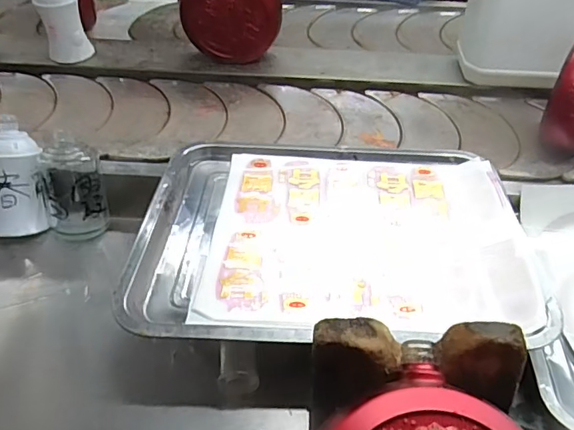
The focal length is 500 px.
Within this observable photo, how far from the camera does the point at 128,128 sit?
0.654 m

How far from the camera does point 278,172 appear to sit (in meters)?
0.536

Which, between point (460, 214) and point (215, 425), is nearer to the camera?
point (215, 425)

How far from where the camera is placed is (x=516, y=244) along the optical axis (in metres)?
0.432

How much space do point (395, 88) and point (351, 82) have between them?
64mm

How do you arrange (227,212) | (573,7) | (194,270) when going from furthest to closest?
(573,7) → (227,212) → (194,270)

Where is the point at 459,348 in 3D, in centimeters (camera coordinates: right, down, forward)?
(10.0, 7.7, 28.6)

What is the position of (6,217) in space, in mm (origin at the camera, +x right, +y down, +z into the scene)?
(-287, 2, 533)

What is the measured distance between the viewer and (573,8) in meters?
0.603

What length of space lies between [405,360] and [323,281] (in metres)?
0.142

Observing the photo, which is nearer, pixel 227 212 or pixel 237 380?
pixel 237 380

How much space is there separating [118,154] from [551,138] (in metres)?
0.516

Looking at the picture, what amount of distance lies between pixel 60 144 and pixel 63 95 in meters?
0.225

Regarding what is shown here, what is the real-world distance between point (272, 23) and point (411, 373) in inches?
21.57

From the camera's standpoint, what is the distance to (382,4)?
907 mm

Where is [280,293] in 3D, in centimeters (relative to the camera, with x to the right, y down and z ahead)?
(-0.5, 6.4, 41.2)

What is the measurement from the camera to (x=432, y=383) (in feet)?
0.910

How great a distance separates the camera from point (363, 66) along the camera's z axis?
0.732m

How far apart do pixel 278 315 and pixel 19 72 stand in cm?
58.5

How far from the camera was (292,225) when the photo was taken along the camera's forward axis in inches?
18.75

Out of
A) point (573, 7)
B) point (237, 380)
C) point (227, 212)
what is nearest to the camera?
point (237, 380)

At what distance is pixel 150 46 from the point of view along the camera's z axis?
0.759m

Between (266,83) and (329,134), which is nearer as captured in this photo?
(329,134)
